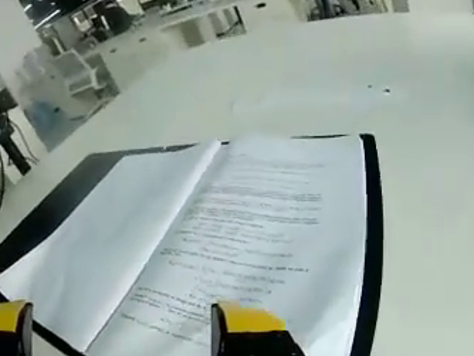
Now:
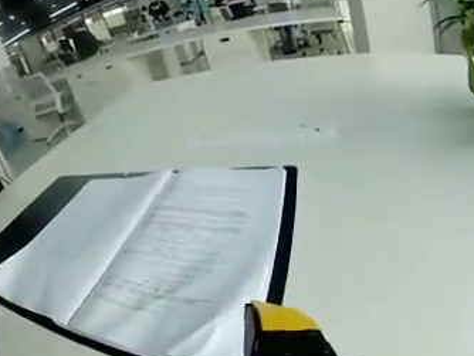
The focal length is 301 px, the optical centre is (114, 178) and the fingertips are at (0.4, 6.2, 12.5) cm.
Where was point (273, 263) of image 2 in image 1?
[363, 262]
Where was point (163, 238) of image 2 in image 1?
[215, 233]
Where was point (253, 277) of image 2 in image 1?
[340, 285]
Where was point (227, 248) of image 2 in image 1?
[302, 247]
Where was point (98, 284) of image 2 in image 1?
[127, 297]
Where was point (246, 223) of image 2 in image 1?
[322, 209]
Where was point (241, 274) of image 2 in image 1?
[324, 283]
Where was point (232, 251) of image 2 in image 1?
[308, 251]
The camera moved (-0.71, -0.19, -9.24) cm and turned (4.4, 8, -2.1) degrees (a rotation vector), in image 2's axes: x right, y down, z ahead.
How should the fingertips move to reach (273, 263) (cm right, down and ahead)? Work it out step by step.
Match in image 1: (363, 262)
Lens distortion: too large to triangulate
Estimated depth ~ 25.9 cm
Right of the camera ~ 15.6 cm
Down from the camera ~ 8.4 cm
From the fingertips = (right, down, depth) - fingertips = (15.6, 8.4, 25.9) - (0.4, 6.2, 12.5) = (15.2, 2.2, 13.4) cm
Would closing now pinch that exact spot? no
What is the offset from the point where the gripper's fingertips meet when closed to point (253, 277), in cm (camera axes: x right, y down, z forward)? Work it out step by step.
Match in image 1: (340, 285)
Lens distortion: too large to triangulate
Estimated depth ~ 25.1 cm
Right of the camera ~ 13.1 cm
Down from the camera ~ 9.3 cm
From the fingertips = (right, down, depth) - fingertips = (13.1, 9.3, 25.1) - (0.4, 6.2, 12.5) = (12.7, 3.1, 12.6) cm
Would closing now pinch that exact spot? no
